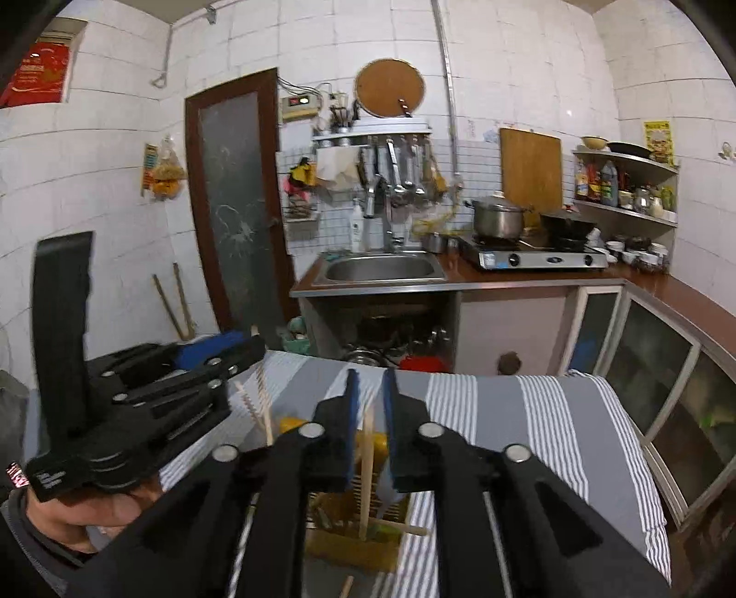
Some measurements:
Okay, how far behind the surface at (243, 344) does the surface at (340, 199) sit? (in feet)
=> 4.2 ft
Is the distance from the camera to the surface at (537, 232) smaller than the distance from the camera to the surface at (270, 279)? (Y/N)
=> Y
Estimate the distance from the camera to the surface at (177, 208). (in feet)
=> 4.8 ft
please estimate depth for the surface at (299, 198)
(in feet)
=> 4.3 ft
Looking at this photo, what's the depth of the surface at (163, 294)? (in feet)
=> 4.8 ft
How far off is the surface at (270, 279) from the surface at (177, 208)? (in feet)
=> 2.7 ft
